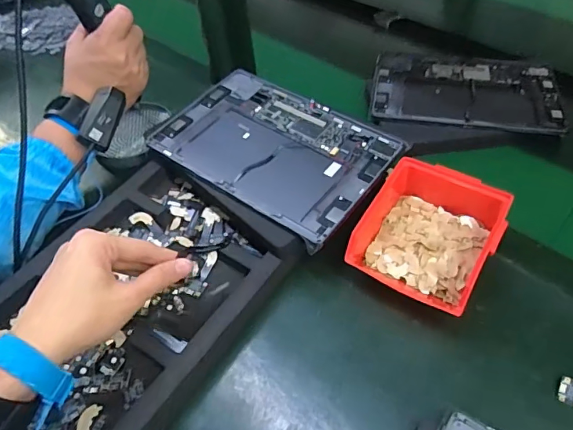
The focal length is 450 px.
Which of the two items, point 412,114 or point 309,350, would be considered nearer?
point 309,350

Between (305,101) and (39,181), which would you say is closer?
(39,181)

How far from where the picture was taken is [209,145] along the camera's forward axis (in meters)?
0.535

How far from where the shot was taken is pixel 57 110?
0.532 meters

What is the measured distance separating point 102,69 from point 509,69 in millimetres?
556

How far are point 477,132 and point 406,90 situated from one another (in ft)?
0.429

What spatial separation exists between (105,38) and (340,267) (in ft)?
1.199

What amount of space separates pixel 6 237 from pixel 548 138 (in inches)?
25.00

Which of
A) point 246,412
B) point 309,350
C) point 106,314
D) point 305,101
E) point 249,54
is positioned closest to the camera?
point 106,314

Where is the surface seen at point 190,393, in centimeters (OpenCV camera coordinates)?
(-8.3, 15.6, 40.6)

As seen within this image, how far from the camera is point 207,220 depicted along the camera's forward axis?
0.515 m

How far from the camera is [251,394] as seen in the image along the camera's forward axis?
1.342 feet

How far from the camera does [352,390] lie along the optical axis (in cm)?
40.8

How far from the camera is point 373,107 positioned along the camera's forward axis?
0.605m

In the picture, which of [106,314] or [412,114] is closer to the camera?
[106,314]

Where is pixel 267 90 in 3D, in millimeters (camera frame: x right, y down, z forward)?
(-23, -158, 577)

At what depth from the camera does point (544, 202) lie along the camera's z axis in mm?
644

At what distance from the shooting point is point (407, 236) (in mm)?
467

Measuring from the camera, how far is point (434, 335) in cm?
42.3

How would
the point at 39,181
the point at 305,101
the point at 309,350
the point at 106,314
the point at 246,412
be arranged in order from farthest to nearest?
the point at 305,101, the point at 39,181, the point at 309,350, the point at 246,412, the point at 106,314

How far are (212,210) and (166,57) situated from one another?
38.7cm

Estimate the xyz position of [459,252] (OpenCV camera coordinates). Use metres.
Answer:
(0.177, 0.038, 0.451)

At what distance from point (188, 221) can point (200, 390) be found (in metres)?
0.187
